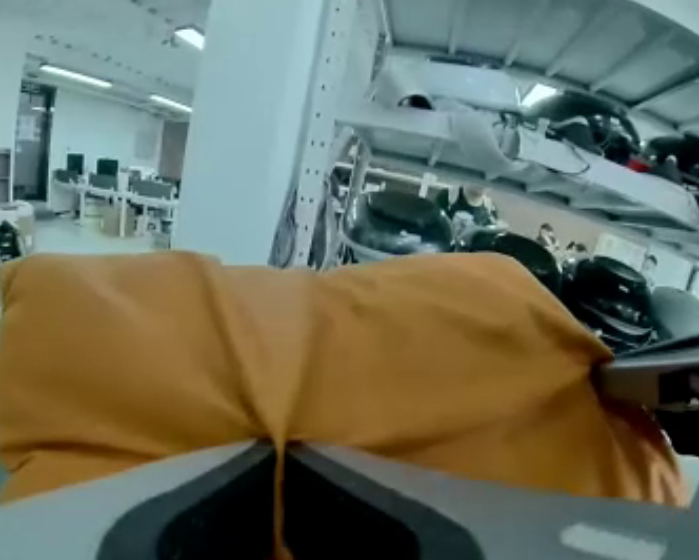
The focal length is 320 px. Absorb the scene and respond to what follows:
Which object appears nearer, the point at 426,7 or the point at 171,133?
the point at 426,7

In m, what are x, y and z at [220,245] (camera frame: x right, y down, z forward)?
(-0.266, -0.075, 0.617)

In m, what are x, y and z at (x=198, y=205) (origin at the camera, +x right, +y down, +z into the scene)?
(-0.311, -0.162, 0.605)

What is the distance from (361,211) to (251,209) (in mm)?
284

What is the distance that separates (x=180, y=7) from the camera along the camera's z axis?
217.6cm

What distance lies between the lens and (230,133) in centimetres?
56.2

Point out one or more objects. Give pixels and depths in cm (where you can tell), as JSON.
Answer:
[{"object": "pillow", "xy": [310, 369]}, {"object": "white pillar", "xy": [278, 32], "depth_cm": 50.5}]

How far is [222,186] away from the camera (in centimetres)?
58.9

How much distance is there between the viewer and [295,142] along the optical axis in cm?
63.4

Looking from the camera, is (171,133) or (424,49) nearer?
(424,49)

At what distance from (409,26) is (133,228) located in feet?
16.99

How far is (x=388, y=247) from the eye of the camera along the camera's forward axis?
2.303ft

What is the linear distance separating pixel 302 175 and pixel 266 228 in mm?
138

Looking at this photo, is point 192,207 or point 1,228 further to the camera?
point 1,228

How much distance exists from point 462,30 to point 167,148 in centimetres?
485.5

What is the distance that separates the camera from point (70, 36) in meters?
2.36

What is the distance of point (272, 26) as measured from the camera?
50.3 centimetres

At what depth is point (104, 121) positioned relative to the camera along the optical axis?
12.115 feet
